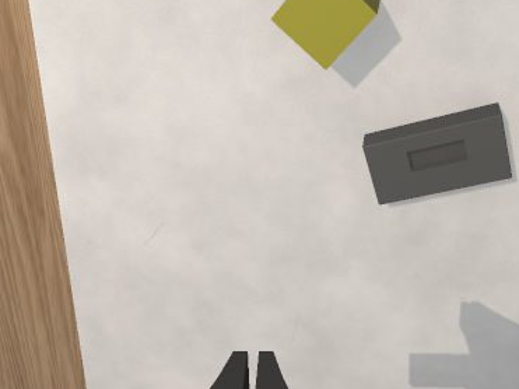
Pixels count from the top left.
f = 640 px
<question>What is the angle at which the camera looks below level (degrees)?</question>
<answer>60</answer>
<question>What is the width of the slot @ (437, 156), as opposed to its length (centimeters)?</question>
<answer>1</answer>
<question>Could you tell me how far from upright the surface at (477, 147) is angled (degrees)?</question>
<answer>90</answer>
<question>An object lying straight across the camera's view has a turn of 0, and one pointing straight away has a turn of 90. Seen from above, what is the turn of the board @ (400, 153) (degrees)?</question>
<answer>20</answer>
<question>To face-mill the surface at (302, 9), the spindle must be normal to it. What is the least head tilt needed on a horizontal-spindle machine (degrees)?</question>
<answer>90</answer>
